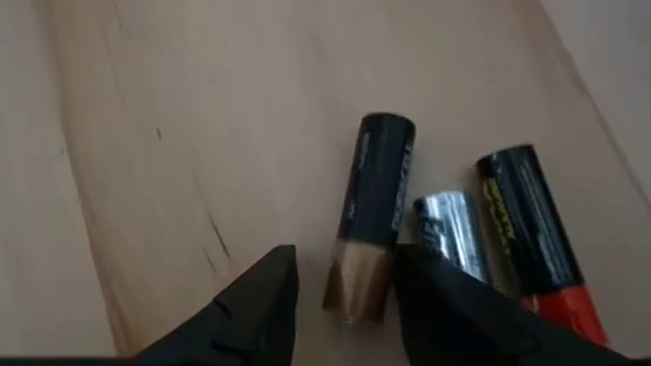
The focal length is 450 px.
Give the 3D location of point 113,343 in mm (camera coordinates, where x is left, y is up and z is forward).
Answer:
(50, -38, 102)

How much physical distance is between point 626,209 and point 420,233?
0.06 m

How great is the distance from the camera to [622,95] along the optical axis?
0.12m

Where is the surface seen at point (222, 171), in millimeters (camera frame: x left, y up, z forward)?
(27, 3, 113)

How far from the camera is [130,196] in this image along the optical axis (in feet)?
0.36

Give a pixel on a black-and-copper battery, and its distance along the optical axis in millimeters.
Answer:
(370, 233), 99 millimeters

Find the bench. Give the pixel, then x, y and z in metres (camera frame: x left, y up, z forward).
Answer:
[132,99], at (0.052, 0.022, 0.117)

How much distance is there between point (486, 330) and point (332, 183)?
0.189ft

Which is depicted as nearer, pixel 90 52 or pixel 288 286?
pixel 288 286

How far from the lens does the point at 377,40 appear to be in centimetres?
12.4

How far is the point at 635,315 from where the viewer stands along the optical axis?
4.34 inches

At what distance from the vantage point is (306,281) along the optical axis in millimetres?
108

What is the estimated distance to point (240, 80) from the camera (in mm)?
120

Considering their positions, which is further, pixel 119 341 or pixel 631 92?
pixel 631 92

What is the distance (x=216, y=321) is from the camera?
0.07 meters

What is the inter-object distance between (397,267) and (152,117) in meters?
0.07

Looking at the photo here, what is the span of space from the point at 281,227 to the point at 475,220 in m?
0.05

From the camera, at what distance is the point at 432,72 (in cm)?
12.3
